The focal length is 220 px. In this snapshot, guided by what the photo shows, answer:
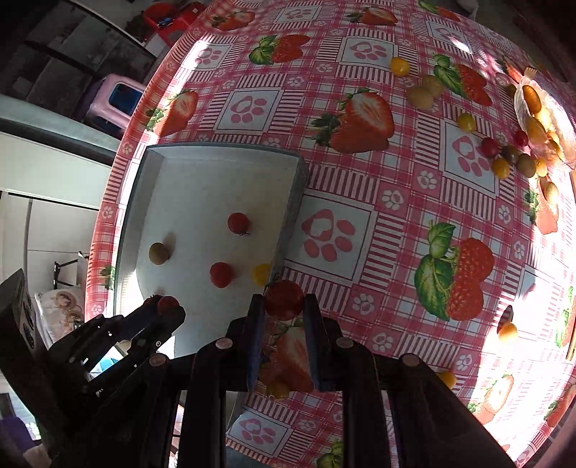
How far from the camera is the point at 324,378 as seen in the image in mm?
65

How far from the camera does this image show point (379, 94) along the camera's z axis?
176 mm

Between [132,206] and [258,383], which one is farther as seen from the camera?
[132,206]

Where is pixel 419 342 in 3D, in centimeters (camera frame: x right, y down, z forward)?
(12.1, 8.6, 15.5)

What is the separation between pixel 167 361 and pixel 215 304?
15.2cm

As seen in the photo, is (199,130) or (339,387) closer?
(339,387)

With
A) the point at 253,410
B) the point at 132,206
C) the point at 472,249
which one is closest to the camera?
the point at 472,249

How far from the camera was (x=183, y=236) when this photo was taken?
0.758 ft

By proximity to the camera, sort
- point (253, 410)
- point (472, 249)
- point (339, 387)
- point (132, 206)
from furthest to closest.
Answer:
point (132, 206)
point (253, 410)
point (472, 249)
point (339, 387)

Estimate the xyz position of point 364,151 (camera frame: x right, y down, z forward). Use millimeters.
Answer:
(75, -86, 180)

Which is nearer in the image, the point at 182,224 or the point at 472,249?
the point at 472,249

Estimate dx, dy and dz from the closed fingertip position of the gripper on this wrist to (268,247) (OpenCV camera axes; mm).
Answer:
(-14, -34, 70)

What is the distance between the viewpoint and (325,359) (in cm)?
7.2

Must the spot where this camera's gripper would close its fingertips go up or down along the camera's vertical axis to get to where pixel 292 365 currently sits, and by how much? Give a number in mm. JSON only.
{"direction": "down", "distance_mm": 79}

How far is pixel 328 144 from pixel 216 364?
0.20 metres

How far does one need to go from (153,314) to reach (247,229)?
122 millimetres

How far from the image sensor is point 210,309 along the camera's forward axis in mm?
215

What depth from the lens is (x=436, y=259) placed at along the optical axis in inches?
6.17

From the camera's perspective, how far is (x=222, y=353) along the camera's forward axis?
0.07 m

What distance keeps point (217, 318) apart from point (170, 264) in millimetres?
86

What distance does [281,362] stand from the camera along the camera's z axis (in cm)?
19.4

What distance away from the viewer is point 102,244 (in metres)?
0.24

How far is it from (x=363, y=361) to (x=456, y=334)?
0.16 metres

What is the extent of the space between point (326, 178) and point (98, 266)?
0.32m

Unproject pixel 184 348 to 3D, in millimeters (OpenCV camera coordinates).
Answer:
(-117, 122, 225)

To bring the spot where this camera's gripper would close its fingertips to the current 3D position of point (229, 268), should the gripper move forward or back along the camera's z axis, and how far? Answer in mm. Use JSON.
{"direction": "forward", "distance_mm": 70}

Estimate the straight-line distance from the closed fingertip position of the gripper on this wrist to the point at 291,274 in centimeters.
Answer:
6.7
